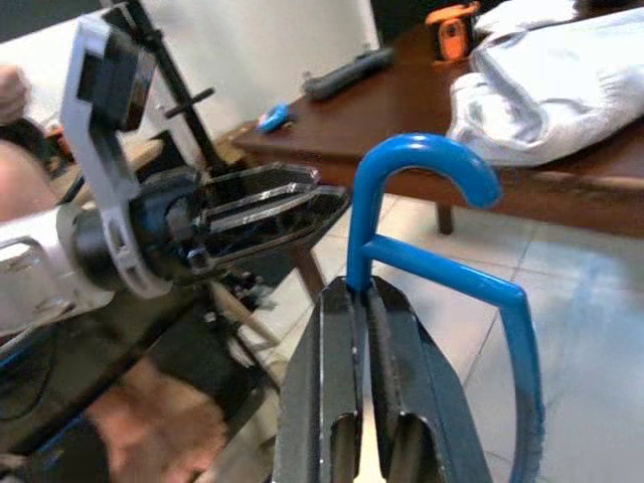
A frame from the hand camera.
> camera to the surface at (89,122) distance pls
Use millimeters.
The surface at (89,122) sits about 166 mm away.
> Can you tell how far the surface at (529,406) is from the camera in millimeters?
94 mm or so.
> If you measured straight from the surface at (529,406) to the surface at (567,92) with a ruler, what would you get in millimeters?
I get 316 mm.
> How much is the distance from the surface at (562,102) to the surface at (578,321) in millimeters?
My estimate is 792 mm.
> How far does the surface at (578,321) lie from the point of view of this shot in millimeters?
Approximately 929 mm.
